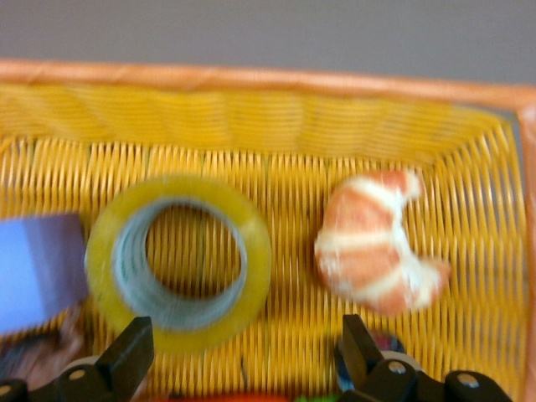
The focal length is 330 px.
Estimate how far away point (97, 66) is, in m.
0.17
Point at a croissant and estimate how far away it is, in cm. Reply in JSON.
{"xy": [367, 263], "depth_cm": 20.1}
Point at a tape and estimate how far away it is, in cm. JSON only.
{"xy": [188, 326], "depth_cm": 20.6}
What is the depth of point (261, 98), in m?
0.19
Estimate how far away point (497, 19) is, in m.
0.25
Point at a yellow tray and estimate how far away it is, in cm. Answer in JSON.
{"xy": [88, 130], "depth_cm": 21.7}
